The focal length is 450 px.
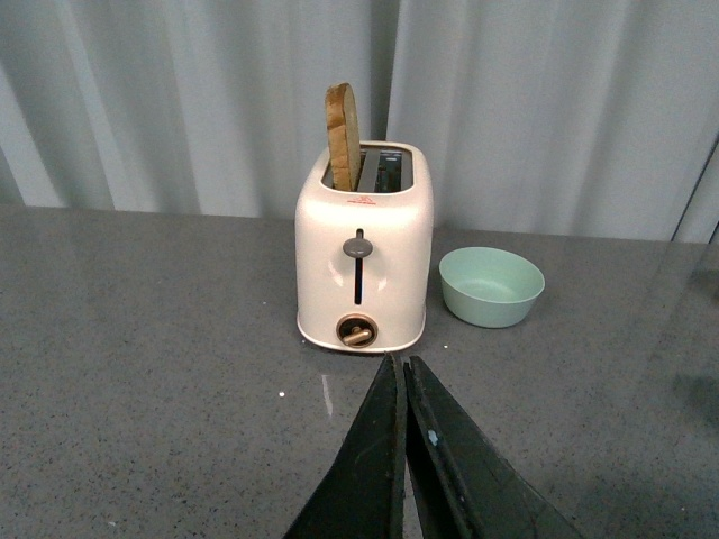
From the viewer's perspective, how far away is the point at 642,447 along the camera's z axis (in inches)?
14.47

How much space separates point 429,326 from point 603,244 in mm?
371

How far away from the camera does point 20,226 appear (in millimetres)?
718

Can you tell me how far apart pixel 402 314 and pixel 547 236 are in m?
0.404

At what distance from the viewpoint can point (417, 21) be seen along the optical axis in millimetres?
563

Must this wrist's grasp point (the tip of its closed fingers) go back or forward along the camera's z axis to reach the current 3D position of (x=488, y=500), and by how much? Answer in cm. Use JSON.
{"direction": "back", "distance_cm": 4.2}

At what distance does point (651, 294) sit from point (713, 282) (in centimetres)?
10.7

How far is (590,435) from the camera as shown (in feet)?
1.241

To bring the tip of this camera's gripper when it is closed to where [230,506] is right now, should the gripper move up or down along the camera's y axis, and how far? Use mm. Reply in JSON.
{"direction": "down", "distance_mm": 144}

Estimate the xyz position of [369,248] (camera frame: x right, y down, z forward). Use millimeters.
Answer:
(8, -22, 357)

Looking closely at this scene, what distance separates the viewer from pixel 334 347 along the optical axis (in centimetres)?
44.2

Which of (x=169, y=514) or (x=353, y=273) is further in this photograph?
(x=353, y=273)

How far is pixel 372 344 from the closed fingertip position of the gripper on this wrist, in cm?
33.5

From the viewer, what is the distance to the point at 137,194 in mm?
730

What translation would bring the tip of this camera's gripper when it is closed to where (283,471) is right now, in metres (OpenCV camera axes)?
(-0.067, 0.129, 0.242)

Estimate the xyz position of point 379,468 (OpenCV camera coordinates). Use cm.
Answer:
(0.3, 2.8, 6.5)

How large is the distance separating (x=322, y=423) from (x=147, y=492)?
0.141 meters

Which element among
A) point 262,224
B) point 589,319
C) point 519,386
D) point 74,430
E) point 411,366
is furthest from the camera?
point 262,224

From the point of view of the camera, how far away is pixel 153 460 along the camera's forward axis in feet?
1.149

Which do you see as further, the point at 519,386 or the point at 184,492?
the point at 519,386

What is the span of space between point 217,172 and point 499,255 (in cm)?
44.2

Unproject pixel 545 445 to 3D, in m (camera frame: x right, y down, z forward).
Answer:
(0.154, 0.140, 0.369)

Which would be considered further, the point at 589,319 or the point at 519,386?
the point at 589,319

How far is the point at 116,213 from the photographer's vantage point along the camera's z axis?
2.521 ft

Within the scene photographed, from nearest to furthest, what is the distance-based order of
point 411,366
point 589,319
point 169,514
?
point 411,366, point 169,514, point 589,319

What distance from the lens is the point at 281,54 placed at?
23.98 inches

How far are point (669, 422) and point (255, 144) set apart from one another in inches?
24.20
